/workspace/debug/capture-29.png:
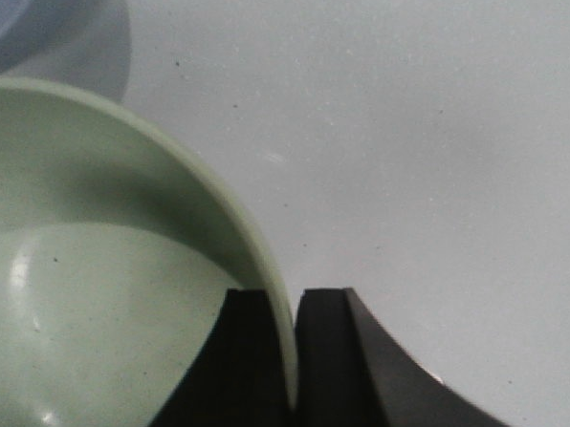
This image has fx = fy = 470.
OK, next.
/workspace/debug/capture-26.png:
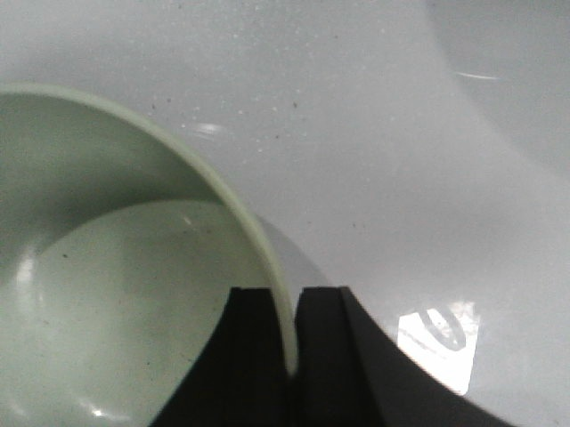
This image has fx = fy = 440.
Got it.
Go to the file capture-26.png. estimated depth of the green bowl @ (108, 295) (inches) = 6.2
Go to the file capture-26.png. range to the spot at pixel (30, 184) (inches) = 5.6
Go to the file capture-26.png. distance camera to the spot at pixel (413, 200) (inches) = 5.9
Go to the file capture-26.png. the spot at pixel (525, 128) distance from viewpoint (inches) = 5.6
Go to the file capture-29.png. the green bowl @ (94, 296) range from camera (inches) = 6.3
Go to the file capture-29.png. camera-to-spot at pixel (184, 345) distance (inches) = 6.2
